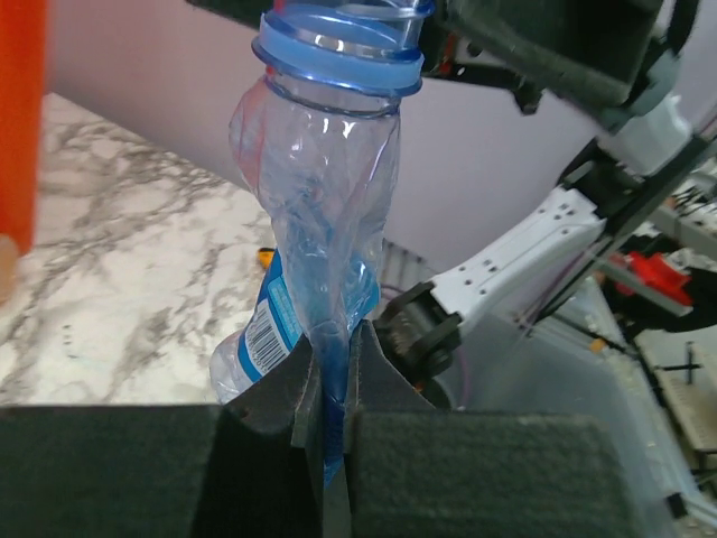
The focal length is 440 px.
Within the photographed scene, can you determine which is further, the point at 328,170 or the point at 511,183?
the point at 511,183

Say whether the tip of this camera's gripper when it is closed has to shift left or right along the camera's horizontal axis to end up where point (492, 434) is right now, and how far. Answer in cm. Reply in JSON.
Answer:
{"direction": "right", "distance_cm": 1.7}

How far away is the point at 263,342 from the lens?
0.157 meters

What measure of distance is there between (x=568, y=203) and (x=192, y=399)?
43.6cm

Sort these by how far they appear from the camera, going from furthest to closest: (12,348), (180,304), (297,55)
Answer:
1. (180,304)
2. (12,348)
3. (297,55)

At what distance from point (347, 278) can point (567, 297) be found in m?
0.751

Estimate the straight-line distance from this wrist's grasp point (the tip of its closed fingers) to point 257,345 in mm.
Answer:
35

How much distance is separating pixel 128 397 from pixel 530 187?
61.4cm

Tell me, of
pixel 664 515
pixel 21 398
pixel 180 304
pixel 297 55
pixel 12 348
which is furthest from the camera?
pixel 664 515

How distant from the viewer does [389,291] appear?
2.289 ft

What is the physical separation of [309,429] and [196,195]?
658 millimetres

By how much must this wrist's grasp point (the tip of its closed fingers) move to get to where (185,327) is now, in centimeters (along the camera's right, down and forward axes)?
(-19.1, 4.1, 34.0)

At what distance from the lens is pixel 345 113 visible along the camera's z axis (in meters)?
0.084

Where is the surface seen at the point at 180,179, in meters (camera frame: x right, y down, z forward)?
(-0.280, -0.146, 0.675)

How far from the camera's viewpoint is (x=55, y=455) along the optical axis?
32mm

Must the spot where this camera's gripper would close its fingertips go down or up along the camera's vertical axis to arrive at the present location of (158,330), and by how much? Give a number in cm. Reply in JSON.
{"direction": "down", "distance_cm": 4.1}

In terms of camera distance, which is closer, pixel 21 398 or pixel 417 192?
pixel 21 398

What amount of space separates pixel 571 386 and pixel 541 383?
0.247ft

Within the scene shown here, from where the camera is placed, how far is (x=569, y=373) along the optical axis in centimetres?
76.3

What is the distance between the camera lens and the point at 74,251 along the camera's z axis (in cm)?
49.4

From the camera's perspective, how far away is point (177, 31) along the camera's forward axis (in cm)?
64.2

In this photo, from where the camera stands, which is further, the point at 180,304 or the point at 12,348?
the point at 180,304

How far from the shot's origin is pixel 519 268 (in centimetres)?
45.7

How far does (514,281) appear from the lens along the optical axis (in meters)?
0.463

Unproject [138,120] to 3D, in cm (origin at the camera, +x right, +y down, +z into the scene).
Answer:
(-37.4, -25.7, 72.7)

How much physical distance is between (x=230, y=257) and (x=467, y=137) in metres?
0.391

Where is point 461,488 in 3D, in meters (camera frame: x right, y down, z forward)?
(0.007, 0.015, 0.031)
